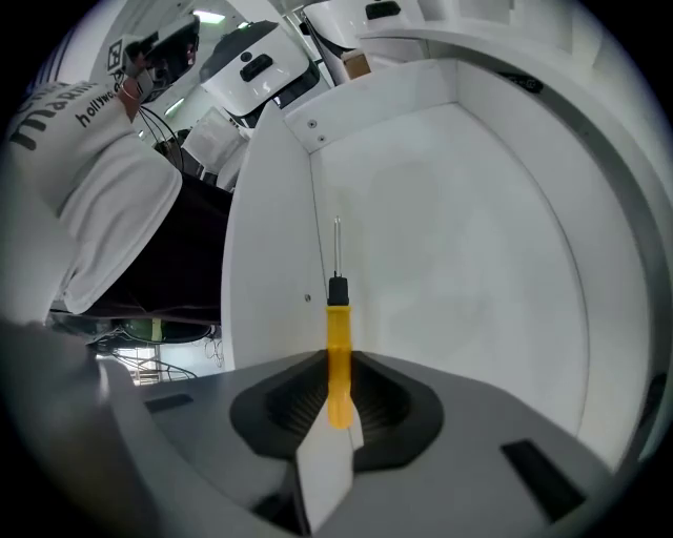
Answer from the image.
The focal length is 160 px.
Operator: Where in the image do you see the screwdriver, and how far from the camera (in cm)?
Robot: [338, 337], 10.8 centimeters
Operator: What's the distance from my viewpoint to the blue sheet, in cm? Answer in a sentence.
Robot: I don't see a blue sheet.
